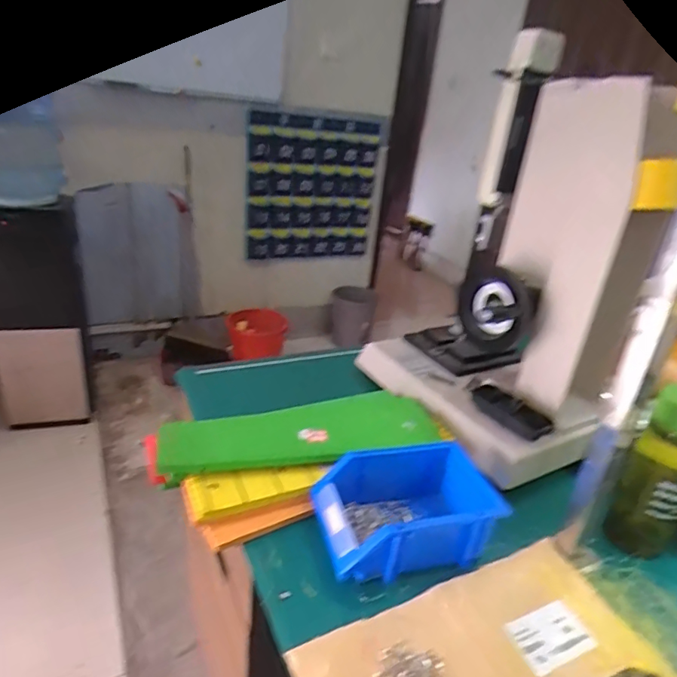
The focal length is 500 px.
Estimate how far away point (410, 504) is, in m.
0.521
